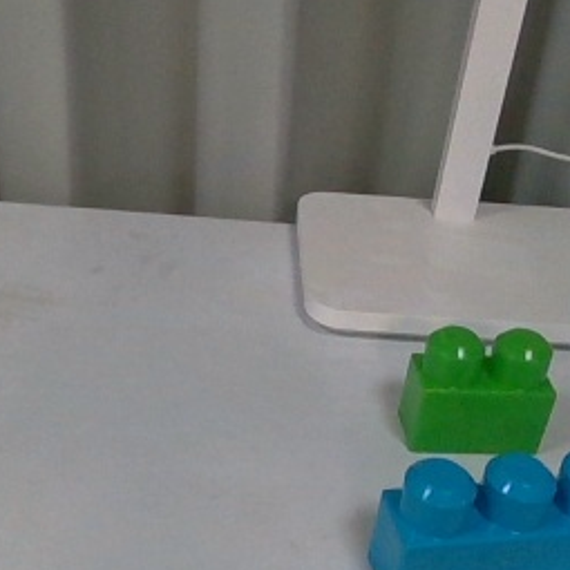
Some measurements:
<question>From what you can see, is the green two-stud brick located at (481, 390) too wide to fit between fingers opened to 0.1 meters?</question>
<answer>No</answer>
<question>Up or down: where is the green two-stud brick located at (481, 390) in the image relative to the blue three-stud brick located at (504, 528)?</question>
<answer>Up</answer>
